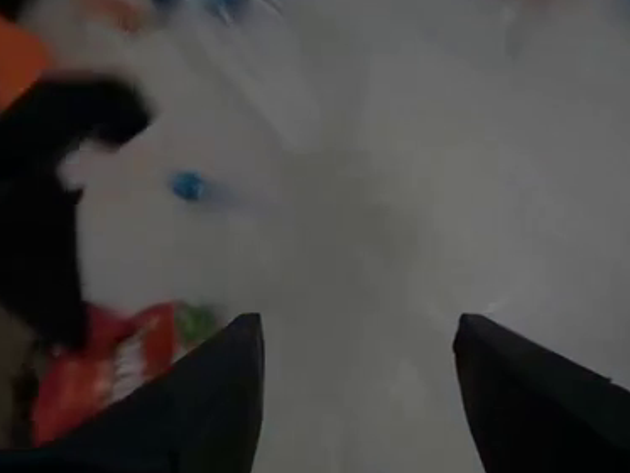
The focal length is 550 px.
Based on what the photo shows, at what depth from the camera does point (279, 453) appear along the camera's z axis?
1.126 feet

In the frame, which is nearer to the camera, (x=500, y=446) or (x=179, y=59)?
(x=500, y=446)

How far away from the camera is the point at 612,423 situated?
0.207 ft

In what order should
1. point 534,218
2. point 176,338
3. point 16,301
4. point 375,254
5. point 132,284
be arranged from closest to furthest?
1. point 16,301
2. point 534,218
3. point 375,254
4. point 176,338
5. point 132,284

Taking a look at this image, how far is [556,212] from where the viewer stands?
10.91 inches

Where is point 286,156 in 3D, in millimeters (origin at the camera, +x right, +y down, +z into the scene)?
(-20, -55, 375)

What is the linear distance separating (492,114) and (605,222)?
0.083 m

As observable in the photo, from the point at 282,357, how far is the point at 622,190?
0.215 metres

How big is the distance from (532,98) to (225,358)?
0.262 m

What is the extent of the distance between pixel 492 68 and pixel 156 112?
0.904 feet

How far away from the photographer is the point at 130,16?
1.603 feet

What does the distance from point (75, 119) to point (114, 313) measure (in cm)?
26.4

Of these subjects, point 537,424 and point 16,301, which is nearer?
point 537,424

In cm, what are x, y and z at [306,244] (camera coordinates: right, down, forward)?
(-0.6, 0.5, 35.5)

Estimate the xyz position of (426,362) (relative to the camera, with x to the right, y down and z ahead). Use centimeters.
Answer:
(6.1, 7.0, 30.2)

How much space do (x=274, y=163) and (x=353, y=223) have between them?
0.079 metres

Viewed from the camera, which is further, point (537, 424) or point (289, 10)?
point (289, 10)

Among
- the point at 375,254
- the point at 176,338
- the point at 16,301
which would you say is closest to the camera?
the point at 16,301

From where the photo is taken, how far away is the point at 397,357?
0.312 meters

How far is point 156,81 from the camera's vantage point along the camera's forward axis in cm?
46.0

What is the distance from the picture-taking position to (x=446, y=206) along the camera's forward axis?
0.309 metres

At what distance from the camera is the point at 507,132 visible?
0.970 ft

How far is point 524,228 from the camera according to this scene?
28.4 centimetres
